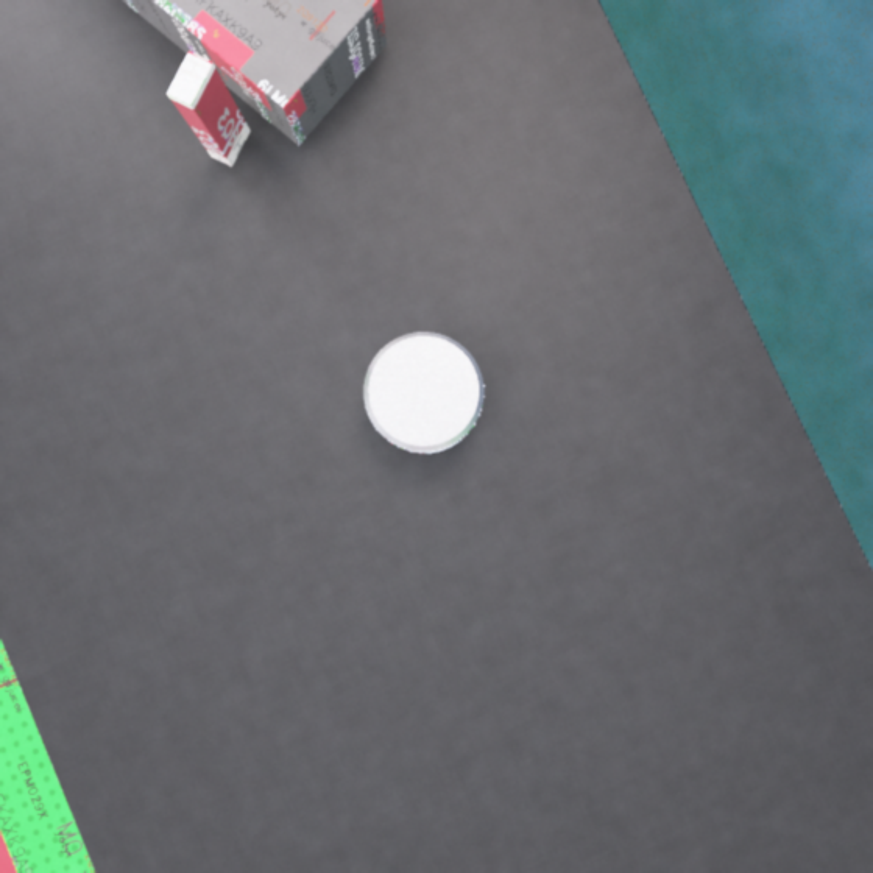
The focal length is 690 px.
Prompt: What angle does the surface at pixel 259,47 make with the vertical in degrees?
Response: 90 deg

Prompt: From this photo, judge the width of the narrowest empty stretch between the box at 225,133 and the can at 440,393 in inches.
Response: 7.4 inches

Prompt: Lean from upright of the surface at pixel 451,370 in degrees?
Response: 90 deg

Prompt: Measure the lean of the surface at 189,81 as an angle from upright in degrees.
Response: 89 deg

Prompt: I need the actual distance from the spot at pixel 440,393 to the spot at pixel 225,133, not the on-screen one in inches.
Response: 9.6 inches

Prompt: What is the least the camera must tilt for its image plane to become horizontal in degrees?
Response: 3 deg

